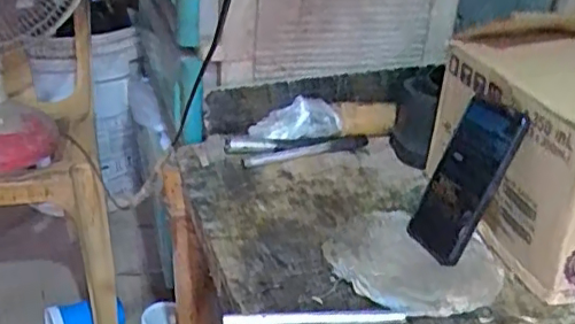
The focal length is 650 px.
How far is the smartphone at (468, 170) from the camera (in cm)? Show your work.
Opposite edges: (504, 105), (428, 253)
True span across the line of sight ~ 17.0 cm
Span in pixels = sqrt((504 - 428)**2 + (253 - 105)**2) = 166 px
Distance from the camera = focal length * true span / span in pixels = 650 * 17.0 / 166 = 66.6 cm
